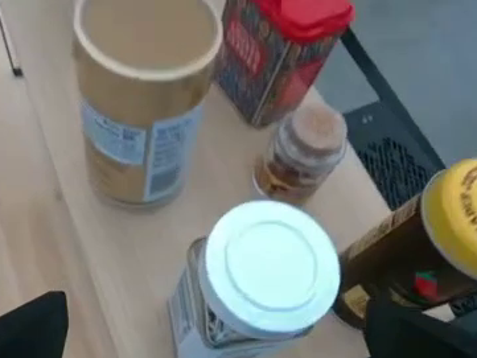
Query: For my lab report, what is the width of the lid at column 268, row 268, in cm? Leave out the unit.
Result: 4.3
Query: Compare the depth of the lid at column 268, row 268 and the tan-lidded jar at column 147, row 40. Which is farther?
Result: tan-lidded jar
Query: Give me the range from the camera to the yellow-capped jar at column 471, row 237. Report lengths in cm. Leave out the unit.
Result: 15.2
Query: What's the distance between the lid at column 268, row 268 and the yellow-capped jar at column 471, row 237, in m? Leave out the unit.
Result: 0.079
